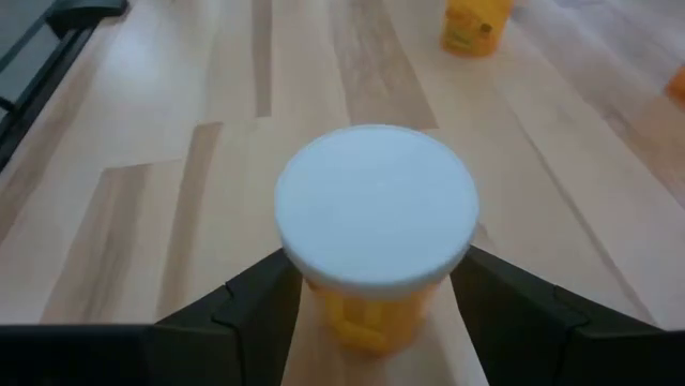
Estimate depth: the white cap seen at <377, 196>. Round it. 0.07 m
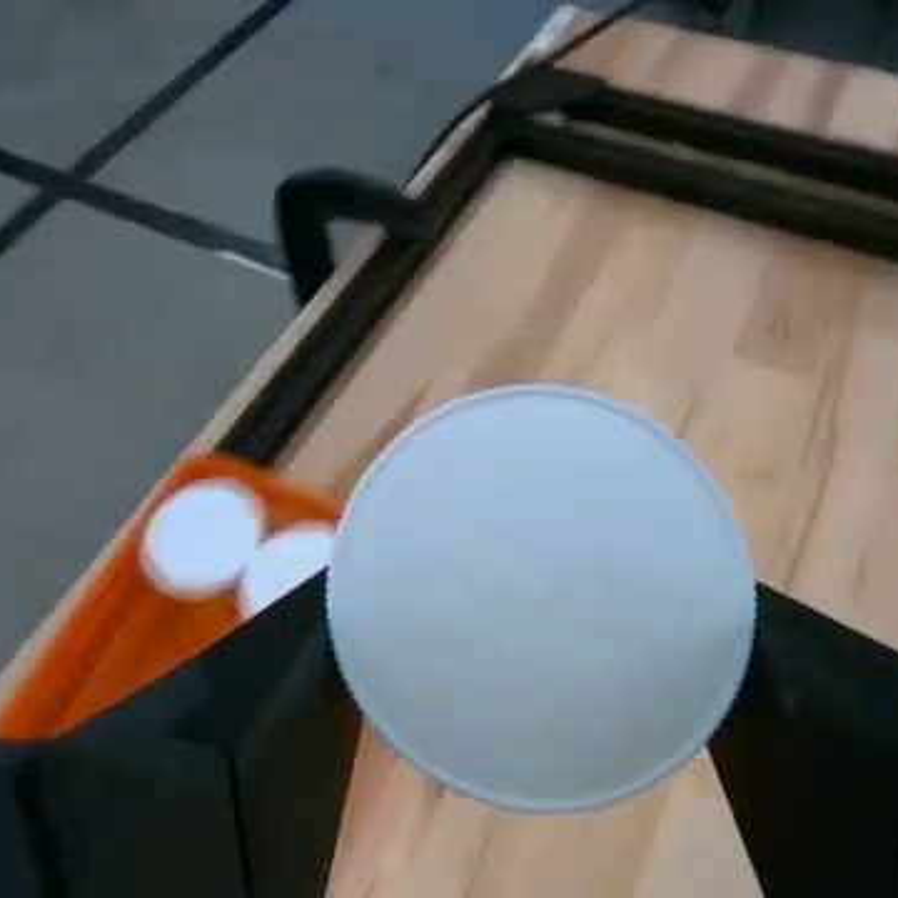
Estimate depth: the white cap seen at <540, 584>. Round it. 0.08 m
